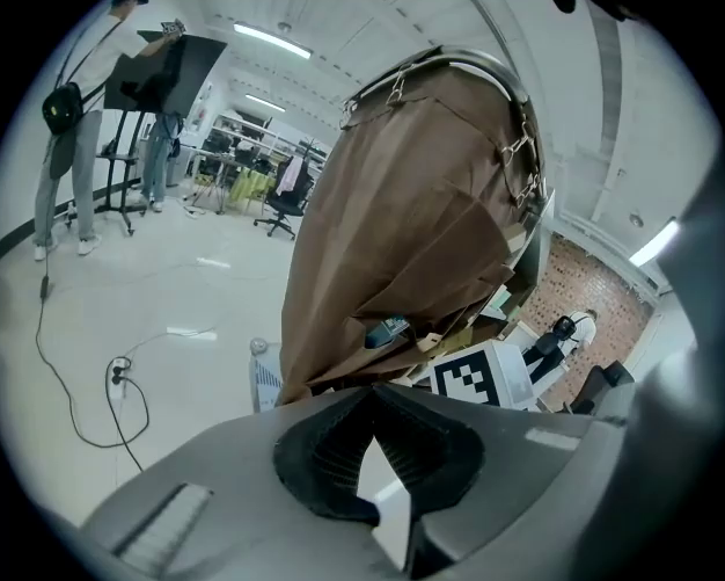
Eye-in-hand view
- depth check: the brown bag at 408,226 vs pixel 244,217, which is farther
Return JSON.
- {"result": "pixel 244,217"}
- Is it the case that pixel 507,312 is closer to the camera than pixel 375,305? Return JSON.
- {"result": false}
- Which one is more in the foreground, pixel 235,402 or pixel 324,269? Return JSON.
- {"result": "pixel 324,269"}
